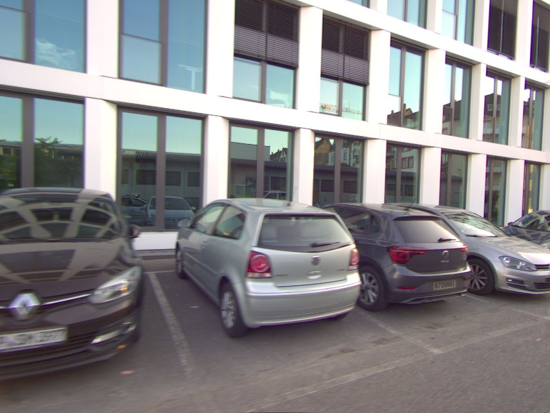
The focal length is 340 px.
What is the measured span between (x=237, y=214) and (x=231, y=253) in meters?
0.83

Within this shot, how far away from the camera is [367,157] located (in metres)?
11.1

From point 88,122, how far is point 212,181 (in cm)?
299

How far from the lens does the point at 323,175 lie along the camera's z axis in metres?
29.0

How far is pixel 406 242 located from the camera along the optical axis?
4503 millimetres

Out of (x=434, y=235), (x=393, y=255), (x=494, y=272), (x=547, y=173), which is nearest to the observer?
(x=393, y=255)

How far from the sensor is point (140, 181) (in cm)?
2406

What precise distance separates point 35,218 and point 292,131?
696cm

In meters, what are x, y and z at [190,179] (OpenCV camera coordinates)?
(-6.30, -1.92, 25.30)

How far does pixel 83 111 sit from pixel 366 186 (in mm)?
8210

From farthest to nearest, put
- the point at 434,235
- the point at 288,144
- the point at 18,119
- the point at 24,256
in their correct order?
the point at 288,144 > the point at 18,119 > the point at 434,235 > the point at 24,256

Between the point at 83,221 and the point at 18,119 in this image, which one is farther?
the point at 18,119

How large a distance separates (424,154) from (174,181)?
74.8 feet

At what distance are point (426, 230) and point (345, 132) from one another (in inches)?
245

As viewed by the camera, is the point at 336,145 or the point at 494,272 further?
the point at 336,145

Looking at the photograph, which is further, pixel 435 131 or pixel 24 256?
pixel 435 131

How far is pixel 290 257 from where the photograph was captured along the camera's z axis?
3520mm

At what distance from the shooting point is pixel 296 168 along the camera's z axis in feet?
32.3

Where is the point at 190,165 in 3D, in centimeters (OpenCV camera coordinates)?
(-624, -296, 2516)

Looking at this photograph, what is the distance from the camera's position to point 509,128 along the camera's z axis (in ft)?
48.2

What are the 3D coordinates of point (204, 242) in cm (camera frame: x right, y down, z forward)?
(-93, 45, 447)

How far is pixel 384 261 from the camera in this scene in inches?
180

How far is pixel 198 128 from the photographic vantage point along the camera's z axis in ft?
29.6
